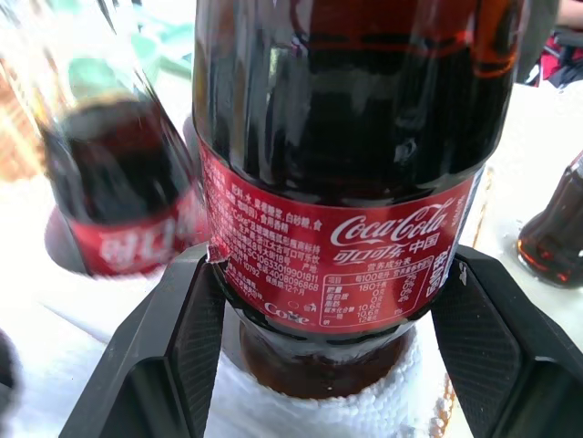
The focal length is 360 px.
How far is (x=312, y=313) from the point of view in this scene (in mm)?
65

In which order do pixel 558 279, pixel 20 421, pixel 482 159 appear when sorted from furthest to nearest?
pixel 558 279 → pixel 20 421 → pixel 482 159

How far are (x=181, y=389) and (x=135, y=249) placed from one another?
3.01 inches

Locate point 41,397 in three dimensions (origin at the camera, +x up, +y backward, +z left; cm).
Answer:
(-4.9, -9.9, 6.9)

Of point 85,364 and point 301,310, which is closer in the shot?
point 301,310

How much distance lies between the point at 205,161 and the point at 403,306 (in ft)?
0.149

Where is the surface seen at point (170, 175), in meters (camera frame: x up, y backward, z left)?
(0.016, -0.129, 0.043)

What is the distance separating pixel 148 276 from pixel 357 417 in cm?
8.3

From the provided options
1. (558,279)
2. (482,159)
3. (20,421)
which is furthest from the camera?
(558,279)

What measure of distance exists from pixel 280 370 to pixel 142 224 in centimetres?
6.9

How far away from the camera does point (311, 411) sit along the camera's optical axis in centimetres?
9.3

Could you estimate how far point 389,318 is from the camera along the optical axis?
0.069 meters

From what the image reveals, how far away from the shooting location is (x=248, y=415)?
91 mm

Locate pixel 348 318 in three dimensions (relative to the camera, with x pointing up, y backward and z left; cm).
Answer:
(-1.8, -6.5, -1.1)

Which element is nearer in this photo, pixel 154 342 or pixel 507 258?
pixel 154 342

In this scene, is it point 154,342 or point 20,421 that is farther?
point 20,421

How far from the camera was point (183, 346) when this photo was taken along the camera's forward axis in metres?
0.064

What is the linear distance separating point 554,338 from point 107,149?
12.3 cm

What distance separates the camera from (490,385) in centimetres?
6.6

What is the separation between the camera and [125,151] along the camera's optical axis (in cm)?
11.6

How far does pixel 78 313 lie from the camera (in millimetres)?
116

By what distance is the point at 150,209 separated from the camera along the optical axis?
12.6 centimetres
